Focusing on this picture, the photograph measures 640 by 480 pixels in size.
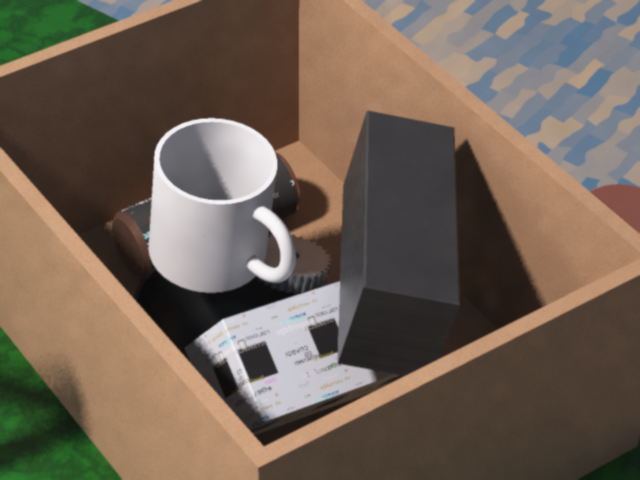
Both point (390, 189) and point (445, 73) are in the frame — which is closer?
point (390, 189)

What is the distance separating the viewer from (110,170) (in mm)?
1445

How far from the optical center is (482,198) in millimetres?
1343

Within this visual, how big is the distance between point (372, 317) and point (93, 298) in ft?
0.559

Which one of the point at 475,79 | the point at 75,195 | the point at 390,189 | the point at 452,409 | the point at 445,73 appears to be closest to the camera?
the point at 452,409

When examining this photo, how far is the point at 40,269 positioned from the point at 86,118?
0.170 m

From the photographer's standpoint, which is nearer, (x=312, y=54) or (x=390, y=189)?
(x=390, y=189)

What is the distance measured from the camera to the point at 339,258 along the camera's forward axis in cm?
144.7

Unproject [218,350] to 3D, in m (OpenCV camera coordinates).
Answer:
(-0.064, 0.070, 1.251)

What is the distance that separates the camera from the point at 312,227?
4.829 feet

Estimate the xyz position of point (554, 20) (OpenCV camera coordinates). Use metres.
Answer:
(0.326, -0.306, 2.744)

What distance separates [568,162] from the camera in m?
2.517

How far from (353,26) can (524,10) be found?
139.4cm

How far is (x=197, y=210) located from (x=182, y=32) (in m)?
0.186

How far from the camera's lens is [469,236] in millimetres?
1378

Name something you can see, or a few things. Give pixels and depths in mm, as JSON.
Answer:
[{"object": "block", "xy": [398, 246], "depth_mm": 1217}, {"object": "box", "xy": [282, 361], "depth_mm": 1247}]

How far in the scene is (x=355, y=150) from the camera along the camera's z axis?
1.326 m

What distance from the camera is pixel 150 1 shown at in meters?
2.770
